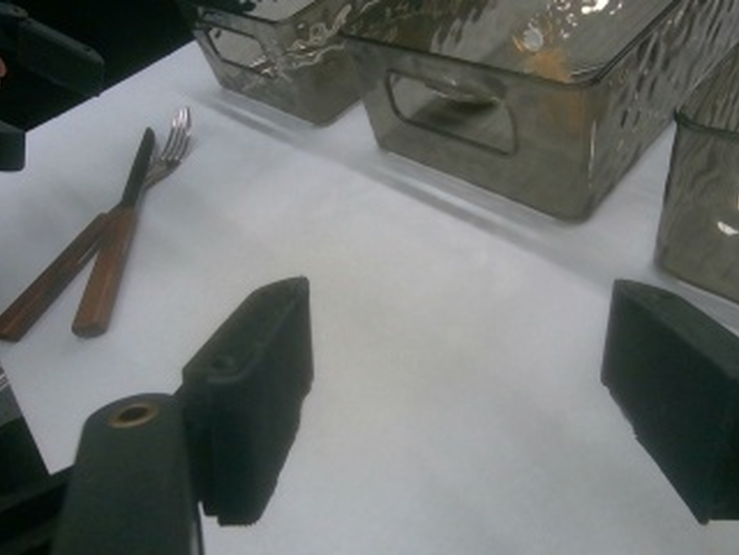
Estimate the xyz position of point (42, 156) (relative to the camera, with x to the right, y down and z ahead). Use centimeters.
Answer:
(-27.6, -10.3, 44.9)

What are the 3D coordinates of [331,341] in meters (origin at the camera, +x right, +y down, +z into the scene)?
(-0.017, 0.030, 0.238)

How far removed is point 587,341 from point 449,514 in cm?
8.8

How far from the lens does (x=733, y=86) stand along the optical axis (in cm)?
18.9

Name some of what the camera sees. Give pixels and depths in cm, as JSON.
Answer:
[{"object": "knife", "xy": [114, 237], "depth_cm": 32.5}]

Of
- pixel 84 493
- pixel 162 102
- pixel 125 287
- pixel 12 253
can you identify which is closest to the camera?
pixel 84 493

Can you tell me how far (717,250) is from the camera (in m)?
0.179

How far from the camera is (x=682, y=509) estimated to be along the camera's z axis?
153 mm

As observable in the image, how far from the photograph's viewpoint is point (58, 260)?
1.068 ft

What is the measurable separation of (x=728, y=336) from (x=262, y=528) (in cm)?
17.3

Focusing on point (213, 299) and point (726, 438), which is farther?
point (213, 299)

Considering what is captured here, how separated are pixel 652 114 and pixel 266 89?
10.56 inches

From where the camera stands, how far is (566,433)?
0.587 ft

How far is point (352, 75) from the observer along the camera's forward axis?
0.357m

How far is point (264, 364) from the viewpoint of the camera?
0.073m

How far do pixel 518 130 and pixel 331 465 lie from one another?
164 millimetres

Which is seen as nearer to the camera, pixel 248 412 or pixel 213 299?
pixel 248 412

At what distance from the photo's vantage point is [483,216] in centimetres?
26.2
